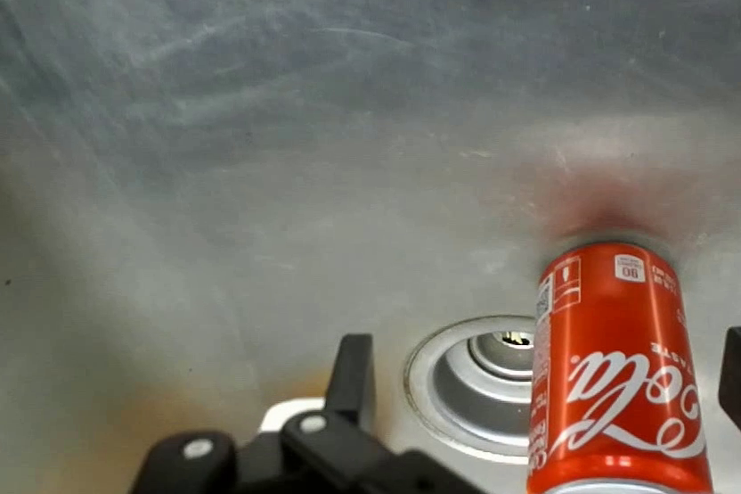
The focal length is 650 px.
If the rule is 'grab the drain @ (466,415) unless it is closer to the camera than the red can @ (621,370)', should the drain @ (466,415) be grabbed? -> Yes
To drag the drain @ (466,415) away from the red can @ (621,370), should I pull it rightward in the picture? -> No
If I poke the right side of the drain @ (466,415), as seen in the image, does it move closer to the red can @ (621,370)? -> No
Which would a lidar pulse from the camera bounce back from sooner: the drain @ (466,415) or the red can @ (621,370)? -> The red can
